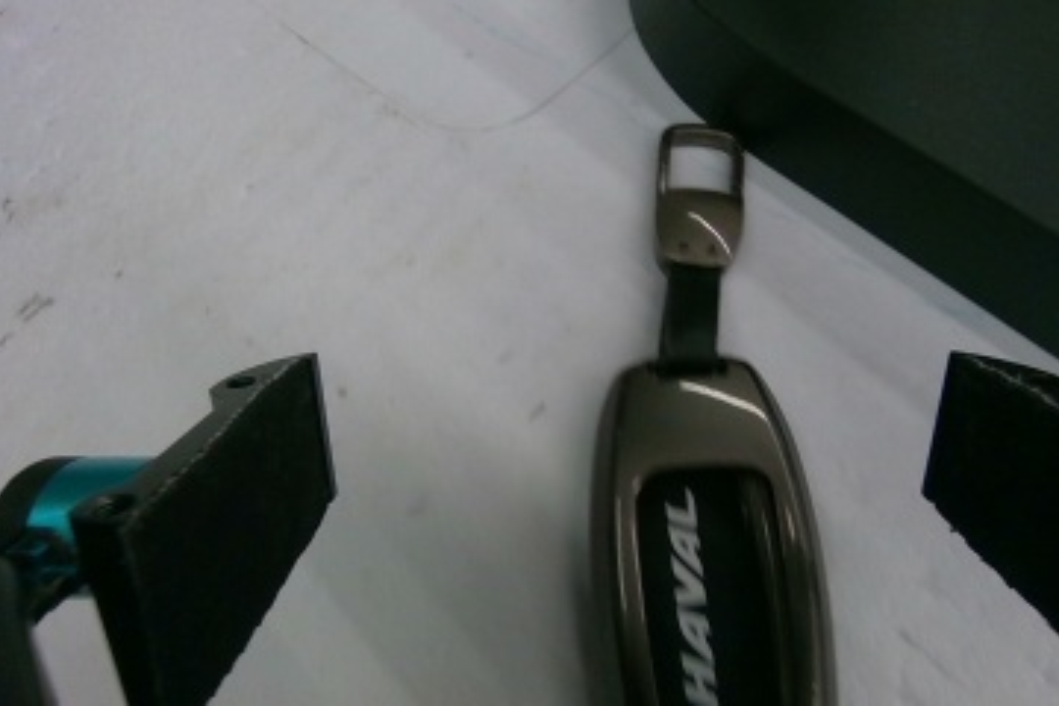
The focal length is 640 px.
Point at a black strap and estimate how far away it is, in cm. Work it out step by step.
Pixel: (689, 313)
Edges: (663, 319), (716, 319)
Span in the image = 716 − 663 = 53 px
Real span ≈ 1.1 cm
Depth = focal length × real span / span in the image = 640 × 1.1 / 53 = 13.3 cm
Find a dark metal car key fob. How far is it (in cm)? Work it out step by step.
Pixel: (707, 566)
Edges: (602, 432), (780, 413)
Span in the image = √((780 − 602)² + (432 − 413)²) = 179 px
Real span ≈ 3.3 cm
Depth = focal length × real span / span in the image = 640 × 3.3 / 179 = 11.8 cm
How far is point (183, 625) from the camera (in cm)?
6.0
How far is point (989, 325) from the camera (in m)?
0.142
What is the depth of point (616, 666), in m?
0.110
